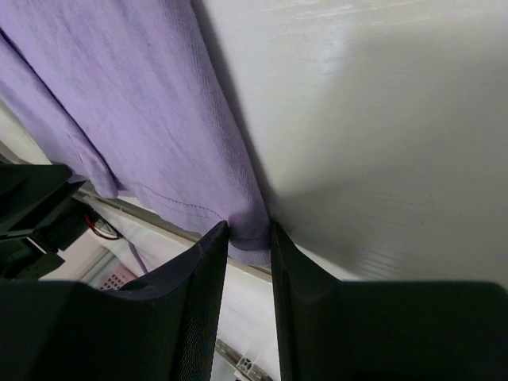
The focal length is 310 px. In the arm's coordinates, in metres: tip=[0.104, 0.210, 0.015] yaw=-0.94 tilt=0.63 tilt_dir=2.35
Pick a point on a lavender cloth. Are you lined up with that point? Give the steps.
Lavender cloth: at (132, 113)
Spot straight below the gripper: (248, 228)
Error right in the image ~ -0.065 m
Error up in the image ~ 0.039 m
Image right, in the arm's axes = (cos(yaw), sin(yaw)) = (cos(-0.94), sin(-0.94)) = (0.590, -0.808)
Image up, in the arm's axes = (-sin(yaw), cos(yaw)) = (0.808, 0.590)
Move = error right * image right + error up * image up = -0.065 * (0.590, -0.808) + 0.039 * (0.808, 0.590) = (-0.007, 0.076) m
New position = tip + move = (0.104, 0.210) + (-0.007, 0.076) = (0.097, 0.286) m
Distance to move = sqrt((-0.007)**2 + 0.076**2) = 0.076 m
Lined up (within 0.02 m)? 0.076 >= 0.02, so no
